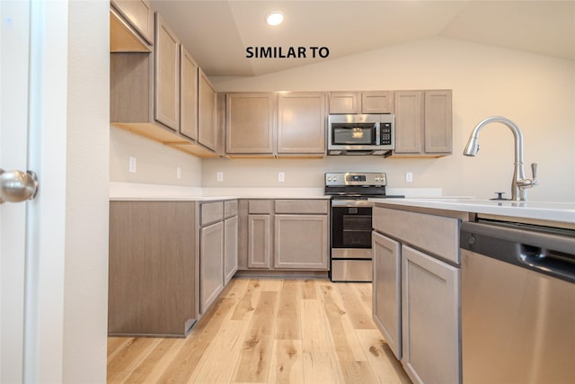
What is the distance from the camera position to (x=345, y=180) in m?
3.25

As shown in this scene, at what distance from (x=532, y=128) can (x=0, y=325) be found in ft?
14.8

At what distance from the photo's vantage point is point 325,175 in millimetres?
3291

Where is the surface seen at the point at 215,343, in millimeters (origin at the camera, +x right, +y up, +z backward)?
(-423, -888, -1614)

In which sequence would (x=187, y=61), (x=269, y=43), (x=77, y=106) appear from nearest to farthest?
(x=77, y=106), (x=187, y=61), (x=269, y=43)

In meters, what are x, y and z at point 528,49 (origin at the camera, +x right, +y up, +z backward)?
(2.80, 1.66, -3.21)

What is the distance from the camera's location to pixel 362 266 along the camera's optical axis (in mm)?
2787

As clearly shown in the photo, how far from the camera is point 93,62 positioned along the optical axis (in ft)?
2.33

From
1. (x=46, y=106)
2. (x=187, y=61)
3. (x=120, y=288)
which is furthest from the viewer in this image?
(x=187, y=61)

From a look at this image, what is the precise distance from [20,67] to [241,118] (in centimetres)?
266

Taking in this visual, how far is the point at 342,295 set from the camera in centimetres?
243

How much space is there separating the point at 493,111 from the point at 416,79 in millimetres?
984

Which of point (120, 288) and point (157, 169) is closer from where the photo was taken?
point (120, 288)

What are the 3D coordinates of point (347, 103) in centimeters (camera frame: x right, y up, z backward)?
(66, 97, -305)

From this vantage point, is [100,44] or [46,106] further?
[100,44]

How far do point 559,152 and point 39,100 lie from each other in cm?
456

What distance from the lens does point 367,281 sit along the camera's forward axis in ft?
9.12

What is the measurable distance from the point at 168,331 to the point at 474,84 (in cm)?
401

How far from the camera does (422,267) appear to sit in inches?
41.3

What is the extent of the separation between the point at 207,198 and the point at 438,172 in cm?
278

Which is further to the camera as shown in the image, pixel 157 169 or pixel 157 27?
pixel 157 169

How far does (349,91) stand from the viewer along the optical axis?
3039mm

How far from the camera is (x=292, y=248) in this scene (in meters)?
2.85
